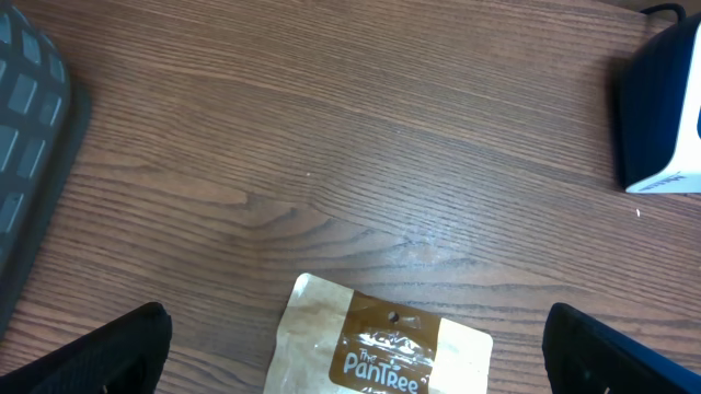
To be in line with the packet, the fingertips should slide 8 mm to the right.
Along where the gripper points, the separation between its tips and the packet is 107 mm.
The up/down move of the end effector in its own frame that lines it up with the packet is 130 mm down.
